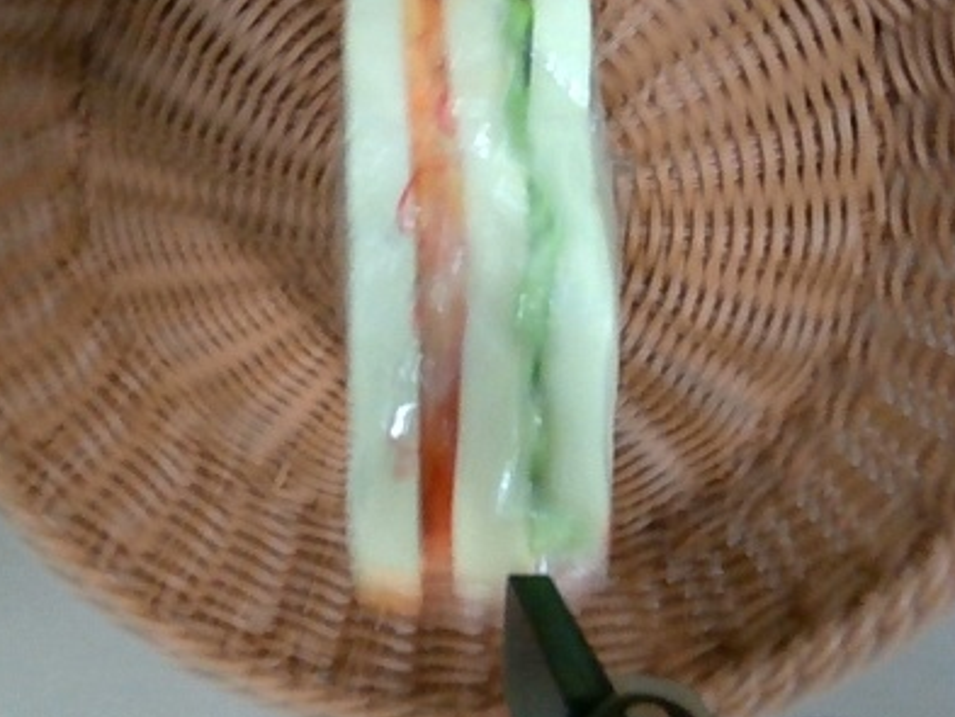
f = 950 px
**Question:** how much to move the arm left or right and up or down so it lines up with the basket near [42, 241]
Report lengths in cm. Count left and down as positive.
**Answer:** (7.9, -4.4)

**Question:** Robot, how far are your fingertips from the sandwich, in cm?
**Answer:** 6.9

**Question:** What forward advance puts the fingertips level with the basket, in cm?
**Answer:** 11.7

